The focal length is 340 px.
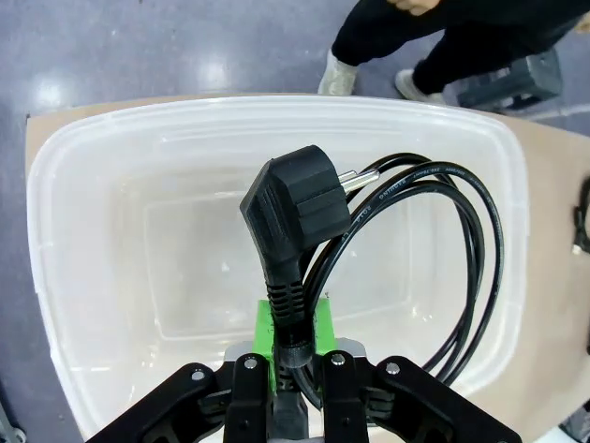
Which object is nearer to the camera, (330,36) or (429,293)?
(429,293)

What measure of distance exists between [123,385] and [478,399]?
0.44m

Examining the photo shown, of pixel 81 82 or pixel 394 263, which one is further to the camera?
pixel 81 82

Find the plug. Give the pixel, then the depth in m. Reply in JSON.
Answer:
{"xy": [297, 202], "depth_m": 0.111}

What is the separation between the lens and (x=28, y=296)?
0.98m

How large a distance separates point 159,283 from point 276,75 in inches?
41.47

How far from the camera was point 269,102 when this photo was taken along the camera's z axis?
0.562ft

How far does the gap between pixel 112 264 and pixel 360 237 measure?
0.21m

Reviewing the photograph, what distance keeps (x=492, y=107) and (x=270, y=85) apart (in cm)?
98.1

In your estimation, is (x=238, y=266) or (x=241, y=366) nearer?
(x=241, y=366)

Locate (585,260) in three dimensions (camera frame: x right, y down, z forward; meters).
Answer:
(0.509, 0.066, 0.433)

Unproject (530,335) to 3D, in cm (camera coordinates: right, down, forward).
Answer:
(35.3, 17.0, 40.1)

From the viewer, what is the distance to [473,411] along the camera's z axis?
74 millimetres

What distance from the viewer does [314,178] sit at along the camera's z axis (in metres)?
0.11

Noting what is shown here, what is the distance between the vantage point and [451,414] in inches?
2.96

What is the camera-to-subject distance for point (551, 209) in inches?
15.38

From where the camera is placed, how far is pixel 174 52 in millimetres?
1054

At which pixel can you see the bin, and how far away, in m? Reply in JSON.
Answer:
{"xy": [277, 114], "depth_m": 0.183}

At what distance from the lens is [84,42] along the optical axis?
968mm
